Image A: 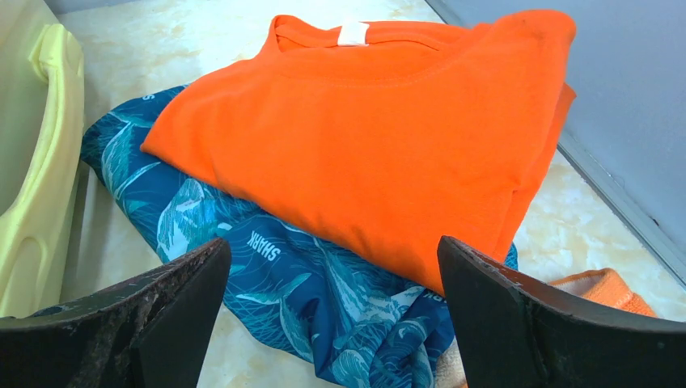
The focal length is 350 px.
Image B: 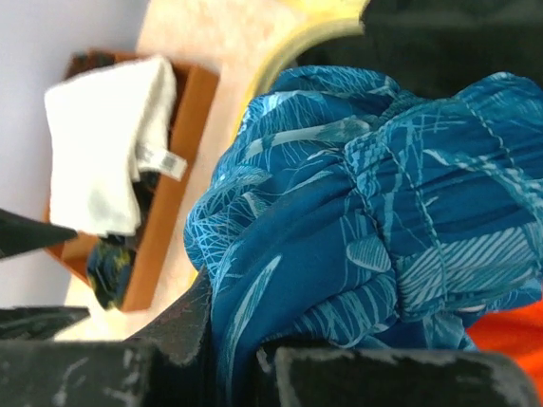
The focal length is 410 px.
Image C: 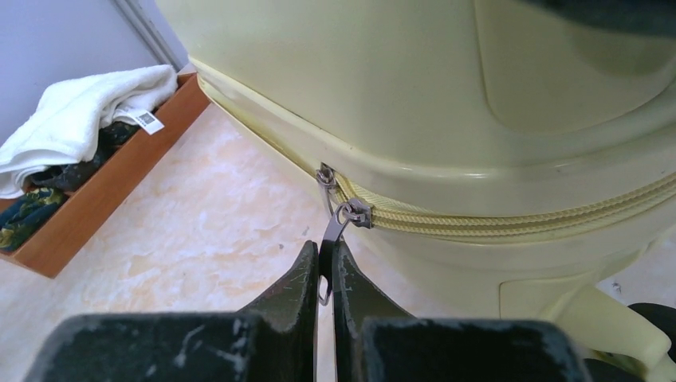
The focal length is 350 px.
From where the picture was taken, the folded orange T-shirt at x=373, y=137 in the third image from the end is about 20.7 cm away.
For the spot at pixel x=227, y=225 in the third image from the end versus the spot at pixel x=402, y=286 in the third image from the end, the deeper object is the spot at pixel x=227, y=225 in the third image from the end.
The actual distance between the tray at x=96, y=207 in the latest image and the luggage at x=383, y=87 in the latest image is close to 46.3 cm.
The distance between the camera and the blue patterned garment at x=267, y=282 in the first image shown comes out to 18.3 cm.
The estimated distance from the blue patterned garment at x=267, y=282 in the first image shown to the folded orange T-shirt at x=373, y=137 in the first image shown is 10.1 cm.
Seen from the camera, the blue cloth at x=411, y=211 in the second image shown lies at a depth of 9.0 cm.
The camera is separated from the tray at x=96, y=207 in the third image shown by 42.8 cm.
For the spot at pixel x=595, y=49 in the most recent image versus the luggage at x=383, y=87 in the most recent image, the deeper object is the luggage at x=383, y=87 in the most recent image.
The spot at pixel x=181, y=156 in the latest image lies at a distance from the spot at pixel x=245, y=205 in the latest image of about 18.6 cm.
